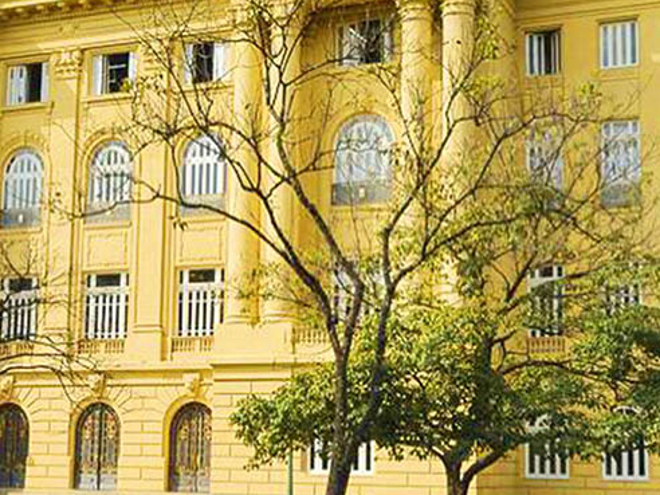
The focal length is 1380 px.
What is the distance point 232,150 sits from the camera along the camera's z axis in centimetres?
3811

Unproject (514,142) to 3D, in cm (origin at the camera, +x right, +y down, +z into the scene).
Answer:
(430, -245, 3233)

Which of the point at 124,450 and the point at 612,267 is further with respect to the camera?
the point at 124,450

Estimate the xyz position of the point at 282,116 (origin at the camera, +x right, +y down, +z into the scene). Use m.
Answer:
(-0.70, -1.93, 20.13)

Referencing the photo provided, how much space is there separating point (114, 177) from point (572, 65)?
14.7 meters

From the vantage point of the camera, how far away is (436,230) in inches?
803

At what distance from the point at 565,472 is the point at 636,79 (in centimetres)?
1112

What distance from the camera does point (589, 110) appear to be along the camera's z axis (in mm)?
22471

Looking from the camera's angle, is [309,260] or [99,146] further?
[99,146]

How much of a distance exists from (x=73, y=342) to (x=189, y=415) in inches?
162

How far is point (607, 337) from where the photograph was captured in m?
22.9

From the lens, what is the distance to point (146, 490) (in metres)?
40.9

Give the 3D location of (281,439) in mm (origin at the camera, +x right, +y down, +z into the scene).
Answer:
(-808, 3137, 22614)

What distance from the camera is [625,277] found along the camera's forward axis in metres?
23.6

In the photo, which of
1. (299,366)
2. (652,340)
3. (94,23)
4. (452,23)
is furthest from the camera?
(94,23)

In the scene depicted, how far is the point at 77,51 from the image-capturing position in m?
44.1

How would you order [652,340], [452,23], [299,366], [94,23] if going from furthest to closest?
1. [94,23]
2. [452,23]
3. [299,366]
4. [652,340]

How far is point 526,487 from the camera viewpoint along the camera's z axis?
3728 centimetres

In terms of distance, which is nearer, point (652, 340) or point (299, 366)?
point (652, 340)

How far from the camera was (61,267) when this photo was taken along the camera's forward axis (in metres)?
43.3

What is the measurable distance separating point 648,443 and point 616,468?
48.8 ft

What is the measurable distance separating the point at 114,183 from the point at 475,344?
76.3 feet

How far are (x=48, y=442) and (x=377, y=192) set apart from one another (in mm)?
12978
